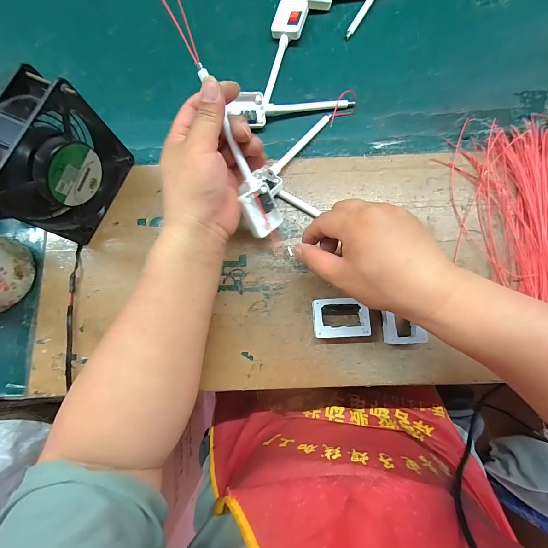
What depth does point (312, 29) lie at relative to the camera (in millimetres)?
377

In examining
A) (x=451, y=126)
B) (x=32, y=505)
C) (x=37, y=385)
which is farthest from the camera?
(x=451, y=126)

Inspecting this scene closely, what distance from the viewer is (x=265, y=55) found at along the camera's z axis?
1.251 feet

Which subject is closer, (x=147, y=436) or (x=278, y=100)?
(x=147, y=436)

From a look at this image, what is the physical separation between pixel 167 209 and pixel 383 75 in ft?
1.074

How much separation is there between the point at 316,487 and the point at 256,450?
154mm

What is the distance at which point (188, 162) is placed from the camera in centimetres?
22.2

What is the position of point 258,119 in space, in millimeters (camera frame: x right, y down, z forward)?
(-19, -187, 343)

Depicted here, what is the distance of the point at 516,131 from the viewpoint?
33.7cm

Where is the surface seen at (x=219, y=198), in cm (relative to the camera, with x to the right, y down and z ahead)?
(-4.6, -6.3, 23.8)

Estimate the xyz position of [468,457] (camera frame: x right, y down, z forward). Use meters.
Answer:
(0.241, 0.227, 0.353)

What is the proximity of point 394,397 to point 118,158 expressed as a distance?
0.461m

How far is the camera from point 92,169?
0.288 m

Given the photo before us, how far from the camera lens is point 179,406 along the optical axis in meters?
0.252

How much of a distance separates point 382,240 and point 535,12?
0.448 metres

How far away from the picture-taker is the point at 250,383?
29.8 cm

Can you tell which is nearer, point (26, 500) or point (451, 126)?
point (26, 500)

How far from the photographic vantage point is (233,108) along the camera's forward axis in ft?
1.099

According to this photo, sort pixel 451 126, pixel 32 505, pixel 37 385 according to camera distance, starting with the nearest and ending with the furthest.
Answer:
pixel 32 505 → pixel 37 385 → pixel 451 126

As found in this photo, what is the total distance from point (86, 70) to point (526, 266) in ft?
1.916

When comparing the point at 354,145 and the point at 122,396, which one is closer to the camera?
the point at 122,396

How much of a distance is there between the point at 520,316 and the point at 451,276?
4.6cm

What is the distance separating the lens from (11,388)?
299 millimetres
